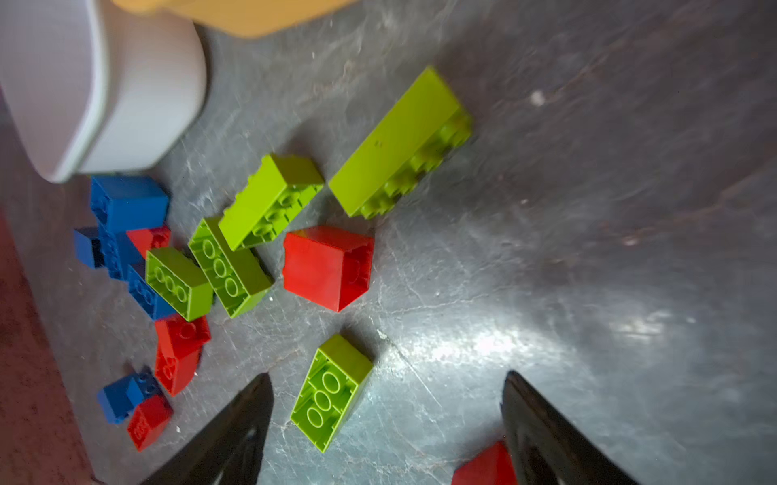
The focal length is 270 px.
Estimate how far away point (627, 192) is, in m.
0.105
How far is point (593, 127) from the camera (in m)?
0.107
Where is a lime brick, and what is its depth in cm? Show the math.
Pixel: (241, 283)
Edges: (206, 277), (250, 250)
Size in pixels = sqrt((250 - 206)^2 + (277 - 250)^2) = 52 px
Physical size ≈ 4.0 cm
Distance = focal length * physical size / size in pixels = 270 * 4.0 / 52 = 20.8 cm
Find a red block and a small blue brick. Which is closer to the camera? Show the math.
Red block: pixel (327, 268), depth ≈ 13.9 cm
Small blue brick: pixel (130, 201), depth ≈ 22.0 cm
Compare the depths: 13.9 < 22.0
Closer to the camera: red block
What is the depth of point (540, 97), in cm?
11.3
